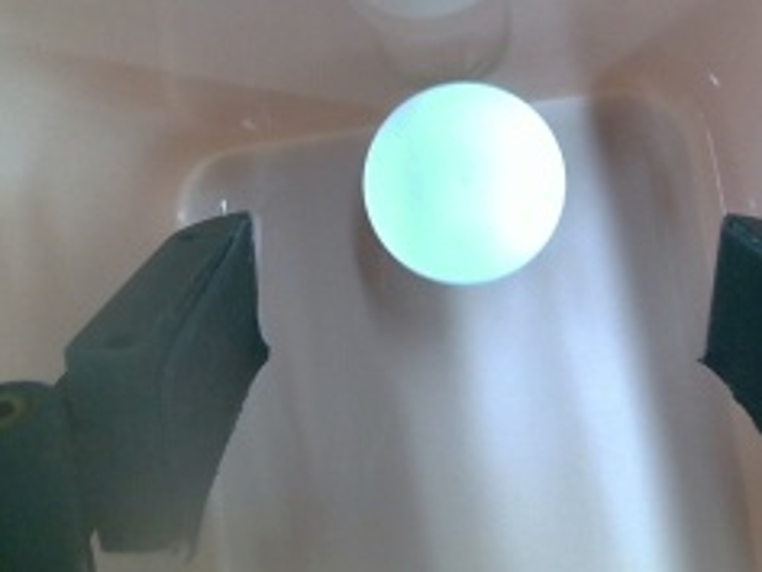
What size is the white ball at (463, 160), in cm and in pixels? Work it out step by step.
Actual size ~ 4.0 cm
Edge pixels: (463, 82), (463, 286)
Apparent size = 286 - 82 = 204 px
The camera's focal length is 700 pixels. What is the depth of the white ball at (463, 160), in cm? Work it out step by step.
Depth = focal length * actual size / apparent size = 700 * 4.0 / 204 = 13.7 cm
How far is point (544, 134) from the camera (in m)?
0.138
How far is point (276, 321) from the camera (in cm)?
19.8
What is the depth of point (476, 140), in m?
0.138
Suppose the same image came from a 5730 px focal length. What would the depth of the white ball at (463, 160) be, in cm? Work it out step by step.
Depth = focal length * actual size / apparent size = 5730 * 4.0 / 204 = 112.4 cm
